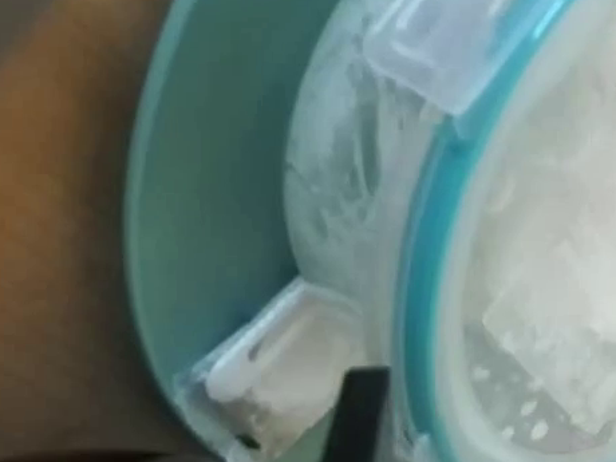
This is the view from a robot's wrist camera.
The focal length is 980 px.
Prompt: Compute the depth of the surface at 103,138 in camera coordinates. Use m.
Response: 0.232 meters

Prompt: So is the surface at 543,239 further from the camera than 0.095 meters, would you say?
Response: Yep

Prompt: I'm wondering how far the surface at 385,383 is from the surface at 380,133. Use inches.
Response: 2.7 inches

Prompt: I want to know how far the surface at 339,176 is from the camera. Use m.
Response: 0.212 meters

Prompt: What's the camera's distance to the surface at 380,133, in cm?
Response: 19.8 centimeters

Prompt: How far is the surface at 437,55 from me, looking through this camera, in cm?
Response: 17.4 centimeters

